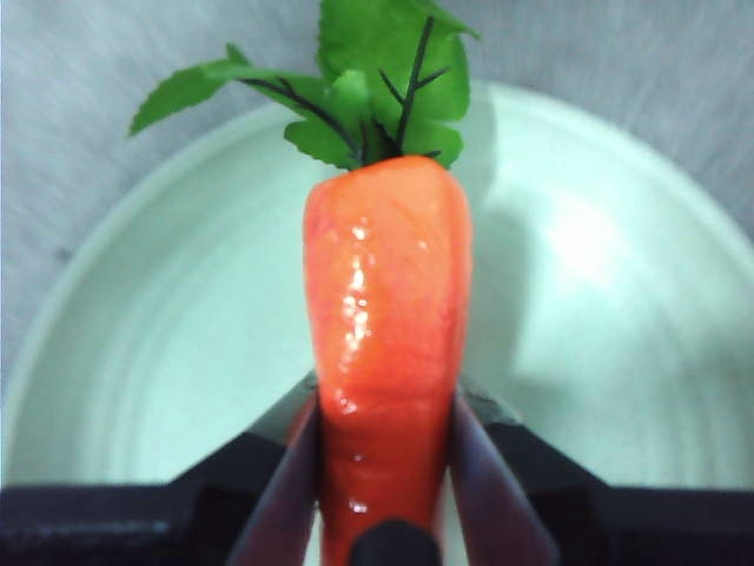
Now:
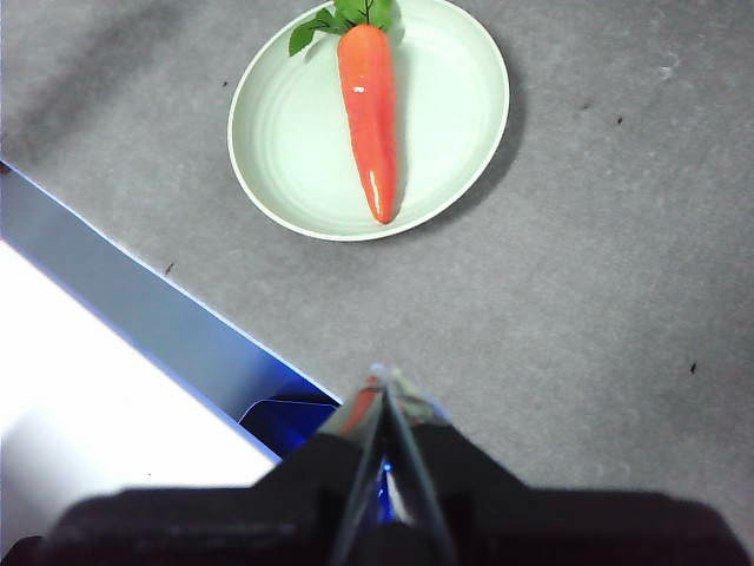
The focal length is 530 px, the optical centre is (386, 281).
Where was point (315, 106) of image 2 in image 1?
[248, 342]
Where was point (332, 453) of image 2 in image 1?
on the gripper
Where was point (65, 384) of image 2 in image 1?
out of view
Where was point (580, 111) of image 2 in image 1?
out of view
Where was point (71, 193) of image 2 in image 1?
out of view
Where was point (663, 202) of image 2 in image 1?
out of view
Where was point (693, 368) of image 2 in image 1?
out of view
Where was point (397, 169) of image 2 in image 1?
out of view
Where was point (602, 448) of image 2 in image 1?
out of view
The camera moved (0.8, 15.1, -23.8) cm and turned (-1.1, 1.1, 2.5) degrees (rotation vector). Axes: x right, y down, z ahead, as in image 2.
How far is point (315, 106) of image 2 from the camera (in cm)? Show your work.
Match in image 1: (248, 342)
Lens distortion: small
Without the rotation = (248, 342) rotated by (1.1, -1.1, -2.5) degrees = (240, 338)
Parallax in y = 338 - 106 = 232 px
Pixels from centre = 338 - 281 = 57 px
Depth = (focal length * move down - pixels from centre * move ahead) / parallax = (530 * 15.1 - 57 * (-23.8)) / 232 = (8003 - (-1356.6)) / 232 = 9359.6 / 232 = 40.3 cm
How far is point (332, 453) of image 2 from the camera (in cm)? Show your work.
Match in image 1: it moves with the camera, so can't triangulate
Estimated depth: about 8.9 cm
